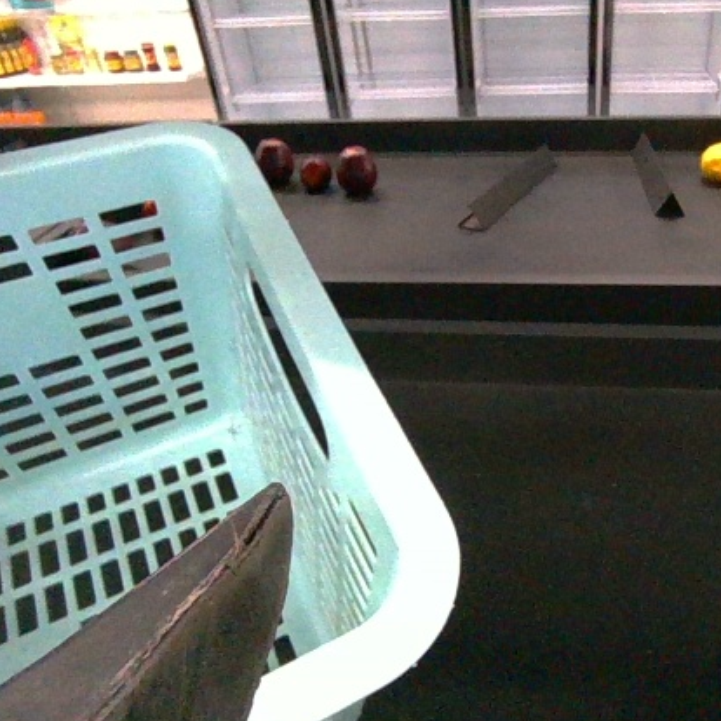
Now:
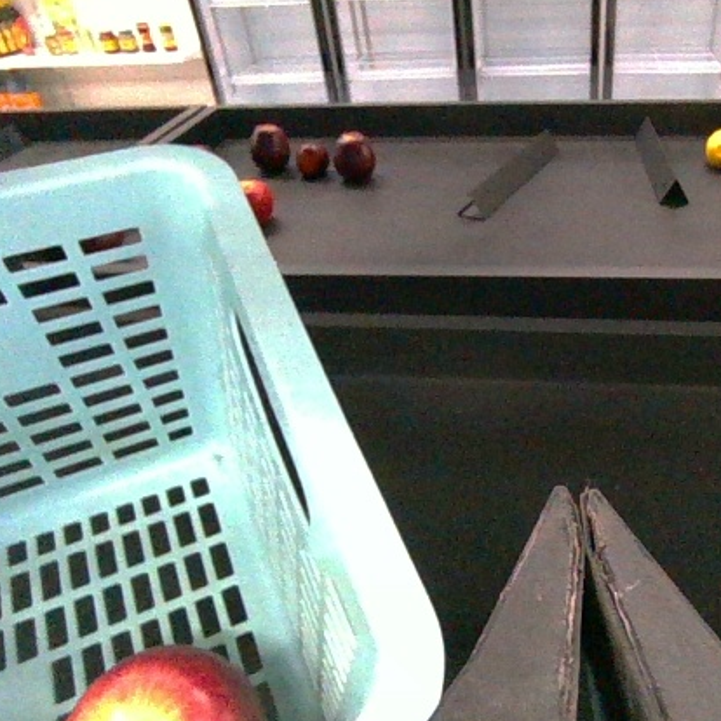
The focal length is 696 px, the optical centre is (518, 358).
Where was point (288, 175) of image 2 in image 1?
[292, 188]
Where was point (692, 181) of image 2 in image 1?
[687, 194]
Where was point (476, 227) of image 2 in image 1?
[476, 237]
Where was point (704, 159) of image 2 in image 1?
[699, 173]
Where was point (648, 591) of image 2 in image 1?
on the gripper
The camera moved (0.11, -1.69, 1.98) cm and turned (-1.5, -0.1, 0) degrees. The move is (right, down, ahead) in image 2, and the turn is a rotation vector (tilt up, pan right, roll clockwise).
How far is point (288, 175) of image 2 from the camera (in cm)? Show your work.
Same point in image 1: (292, 188)
Lens distortion: small
Without the rotation = (292, 188) rotated by (1.5, 0.1, 0) degrees = (292, 169)
Disparity in y = 169 − 175 = -6 px, too small to triangulate
Estimated depth ≈ 131.9 cm
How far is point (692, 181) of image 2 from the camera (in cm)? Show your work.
Same point in image 1: (687, 194)
Lens distortion: small
Without the rotation = (687, 194) rotated by (1.5, 0.1, 0) degrees = (689, 175)
Disparity in y = 175 − 181 = -6 px, too small to triangulate
Estimated depth ≈ 123.8 cm
